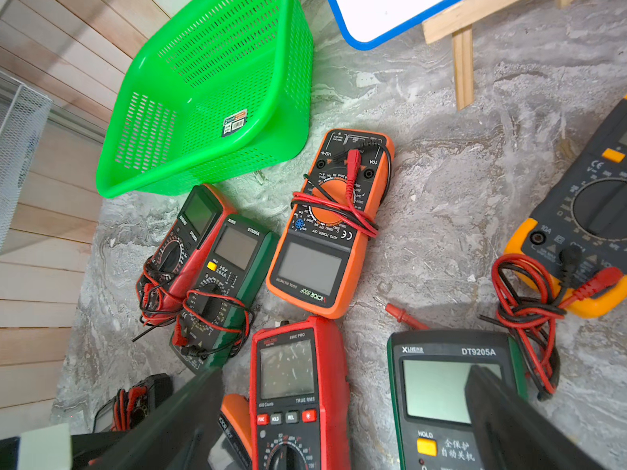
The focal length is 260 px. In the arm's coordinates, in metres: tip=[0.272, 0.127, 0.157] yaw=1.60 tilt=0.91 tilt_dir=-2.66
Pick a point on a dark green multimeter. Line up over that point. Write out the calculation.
Dark green multimeter: pixel (431, 357)
Where the gripper would land: (425, 356)
Gap right in the picture ≈ 0.003 m
Gap up in the picture ≈ 0.000 m
Picture right, in the arm's axes = (cos(yaw), sin(yaw)) = (cos(1.60), sin(1.60)) = (-0.029, 1.000)
Picture up, in the arm's axes = (-sin(yaw), cos(yaw)) = (-1.000, -0.029)
Move = gap right · picture right + gap up · picture up = 0.003 · (-0.029, 1.000) + 0.000 · (-1.000, -0.029) = (0.000, 0.003) m
Goal = tip + move = (0.272, 0.127) + (0.000, 0.003) = (0.272, 0.130) m
Distance to move = √(0.000² + 0.003²) = 0.003 m
Lined up before the move (within 0.02 m)? 0.003 < 0.02, so yes
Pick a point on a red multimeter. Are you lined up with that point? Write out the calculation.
Red multimeter: pixel (173, 267)
Where the gripper would land: (425, 356)
Gap right in the picture ≈ -0.335 m
Gap up in the picture ≈ 0.091 m
Picture right, in the arm's axes = (cos(yaw), sin(yaw)) = (cos(1.60), sin(1.60)) = (-0.029, 1.000)
Picture up, in the arm's axes = (-sin(yaw), cos(yaw)) = (-1.000, -0.029)
Move = gap right · picture right + gap up · picture up = -0.335 · (-0.029, 1.000) + 0.091 · (-1.000, -0.029) = (-0.081, -0.338) m
Goal = tip + move = (0.272, 0.127) + (-0.081, -0.338) = (0.191, -0.211) m
Distance to move = √((-0.081)² + (-0.338)²) = 0.348 m
Lined up (within 0.02 m)? 0.348 ≥ 0.02, so no
